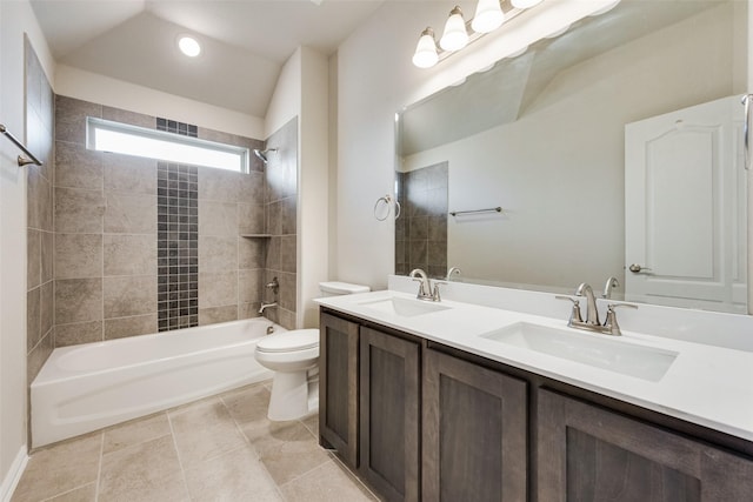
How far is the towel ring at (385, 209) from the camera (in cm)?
208.8
